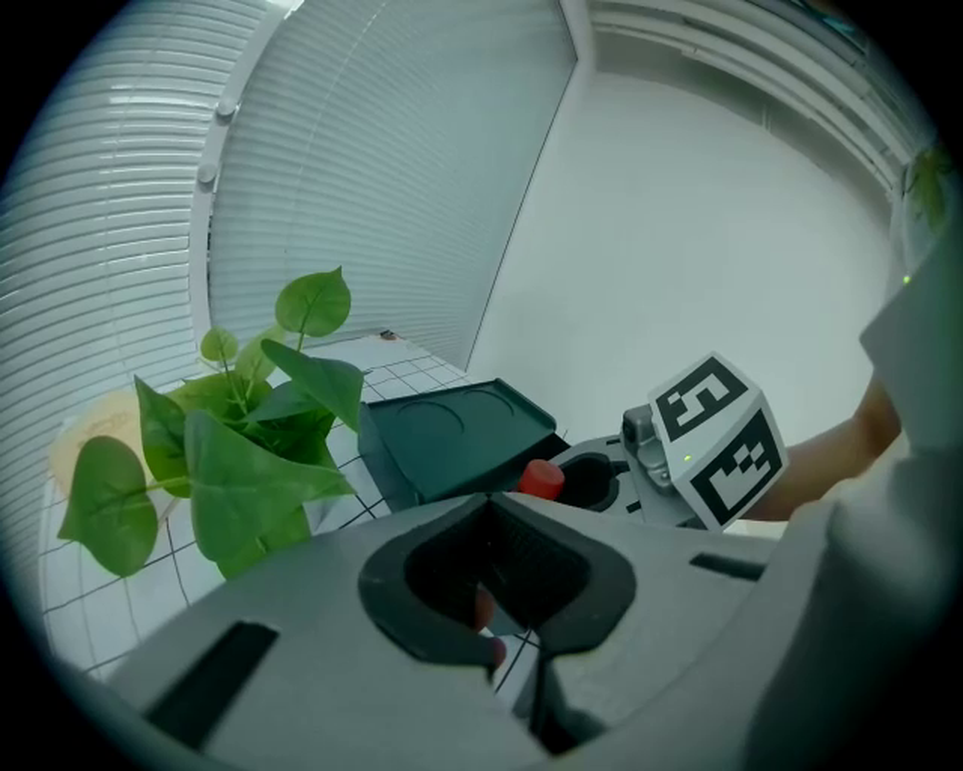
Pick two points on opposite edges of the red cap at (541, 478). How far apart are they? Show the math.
Actual size ~ 3.0 cm
Edge pixels: (524, 473), (563, 486)
Apparent size = sqrt((563 - 524)**2 + (486 - 473)**2) = 41 px
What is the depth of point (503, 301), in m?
1.089
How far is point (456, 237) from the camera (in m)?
0.713
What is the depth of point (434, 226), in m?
0.609
